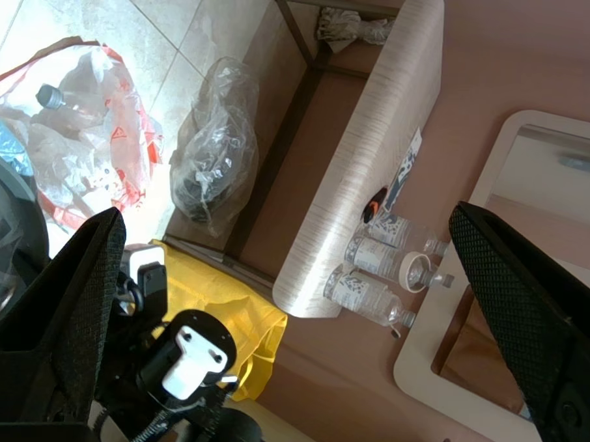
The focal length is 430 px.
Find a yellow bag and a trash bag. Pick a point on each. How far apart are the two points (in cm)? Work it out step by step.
Yellow bag: at (205, 290), depth ≈ 86.6 cm
Trash bag: at (216, 157), depth ≈ 85.8 cm
Gap in the image plane ≈ 27.2 cm
Depth gap = 86.6 - 85.8 = 0.8 cm
Straight-line distance = √(gap in the image plane² + depth gap²) = √(27.2² + 0.8²) = 27.2 cm
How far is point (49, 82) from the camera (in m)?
0.593
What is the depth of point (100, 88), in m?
0.608
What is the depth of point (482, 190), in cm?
100.1
